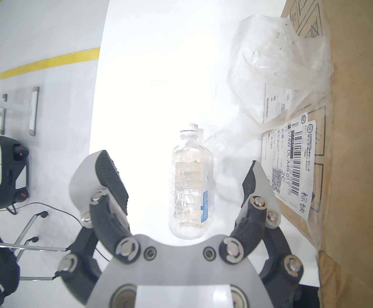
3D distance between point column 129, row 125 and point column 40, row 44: 1883 mm
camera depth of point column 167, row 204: 279 mm
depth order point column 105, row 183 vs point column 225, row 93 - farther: point column 225, row 93
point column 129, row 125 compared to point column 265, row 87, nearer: point column 265, row 87
